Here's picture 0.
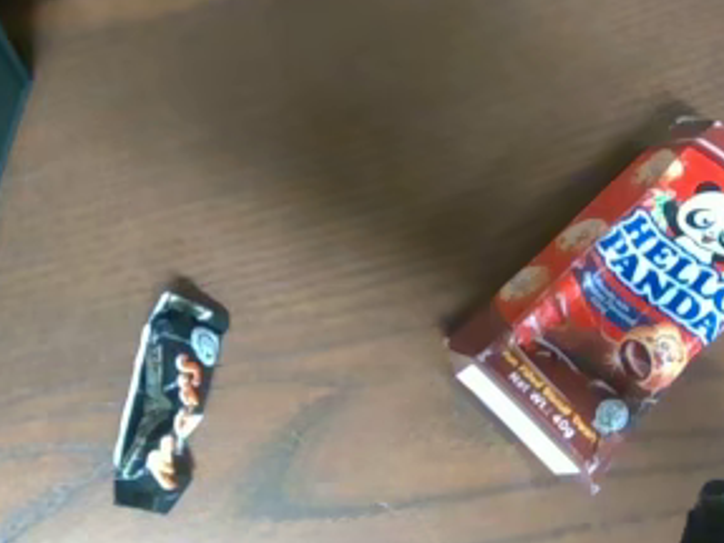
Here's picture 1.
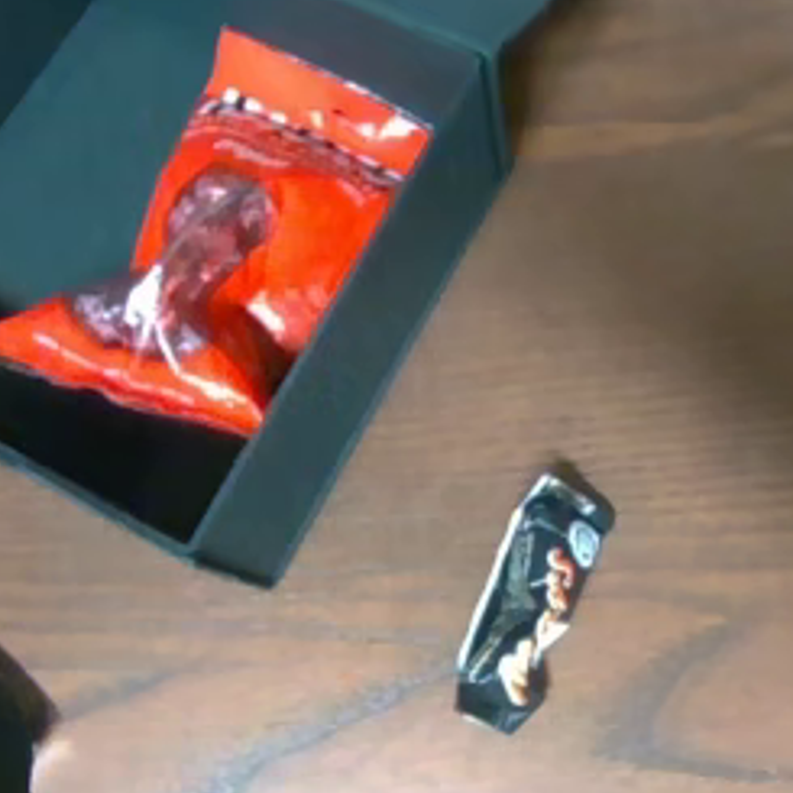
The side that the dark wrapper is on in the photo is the right.
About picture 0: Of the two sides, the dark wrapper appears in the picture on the left.
